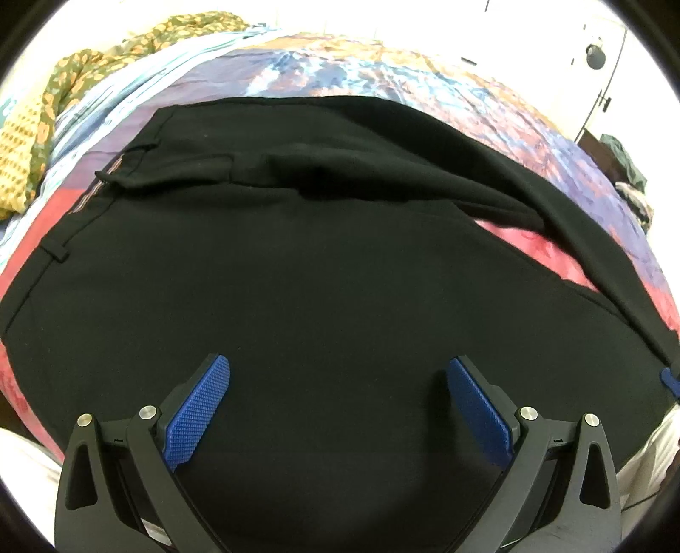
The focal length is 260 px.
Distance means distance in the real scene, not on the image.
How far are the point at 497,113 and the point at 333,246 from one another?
579 mm

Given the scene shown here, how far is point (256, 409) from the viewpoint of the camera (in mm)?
100

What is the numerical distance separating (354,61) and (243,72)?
299 mm

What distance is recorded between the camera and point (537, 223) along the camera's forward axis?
19.6cm

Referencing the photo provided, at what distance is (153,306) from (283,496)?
0.372 ft

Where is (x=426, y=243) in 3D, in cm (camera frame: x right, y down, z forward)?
(5.4, -2.3, 14.9)

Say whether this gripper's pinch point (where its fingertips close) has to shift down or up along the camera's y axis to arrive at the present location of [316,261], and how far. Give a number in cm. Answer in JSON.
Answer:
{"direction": "up", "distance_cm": 4.5}

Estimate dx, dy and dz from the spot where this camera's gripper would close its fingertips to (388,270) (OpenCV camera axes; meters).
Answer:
(0.028, -0.041, 0.007)

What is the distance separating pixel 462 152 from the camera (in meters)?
0.21

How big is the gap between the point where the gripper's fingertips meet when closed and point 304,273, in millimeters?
42

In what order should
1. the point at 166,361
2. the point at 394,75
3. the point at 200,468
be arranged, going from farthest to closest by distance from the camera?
the point at 394,75 > the point at 166,361 > the point at 200,468

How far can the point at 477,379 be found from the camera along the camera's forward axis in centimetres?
8.4

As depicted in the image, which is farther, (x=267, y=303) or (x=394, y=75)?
(x=394, y=75)

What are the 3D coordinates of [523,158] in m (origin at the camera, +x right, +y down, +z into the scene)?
(0.297, -0.194, 0.302)

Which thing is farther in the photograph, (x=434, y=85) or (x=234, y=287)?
(x=434, y=85)

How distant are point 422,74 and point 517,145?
1.198 ft

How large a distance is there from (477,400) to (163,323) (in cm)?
14.6

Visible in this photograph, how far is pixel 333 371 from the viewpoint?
0.11m

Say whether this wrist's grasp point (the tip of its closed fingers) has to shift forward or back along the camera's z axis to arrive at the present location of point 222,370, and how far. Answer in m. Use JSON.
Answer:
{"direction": "back", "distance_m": 0.031}

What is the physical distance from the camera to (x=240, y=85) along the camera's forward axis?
12.36 inches

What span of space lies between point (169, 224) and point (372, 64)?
2.125 ft

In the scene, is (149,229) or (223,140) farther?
(223,140)

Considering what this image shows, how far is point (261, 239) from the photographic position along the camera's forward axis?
142mm

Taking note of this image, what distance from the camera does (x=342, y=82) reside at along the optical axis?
1.162 ft

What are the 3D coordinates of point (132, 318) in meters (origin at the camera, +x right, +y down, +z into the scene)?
(-0.111, 0.020, 0.111)

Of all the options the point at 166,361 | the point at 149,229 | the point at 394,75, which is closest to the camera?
the point at 166,361

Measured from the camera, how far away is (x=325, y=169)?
168 mm
